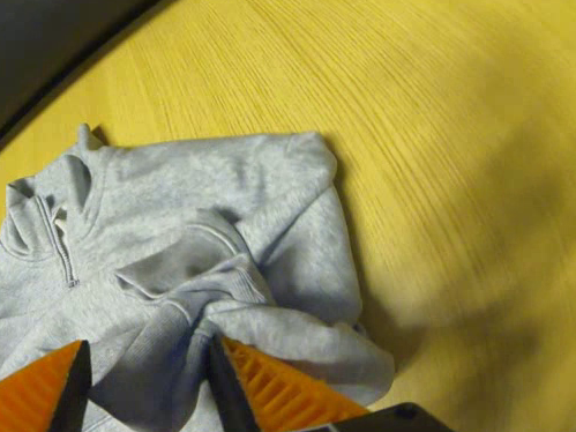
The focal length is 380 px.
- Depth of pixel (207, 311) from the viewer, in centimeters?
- 15.4 cm
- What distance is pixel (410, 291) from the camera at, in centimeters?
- 20.9 cm
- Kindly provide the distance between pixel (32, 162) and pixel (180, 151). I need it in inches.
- 10.0 in
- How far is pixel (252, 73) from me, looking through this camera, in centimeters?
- 29.5 cm
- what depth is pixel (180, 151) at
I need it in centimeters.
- 27.6 cm
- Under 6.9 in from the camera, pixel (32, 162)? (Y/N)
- N
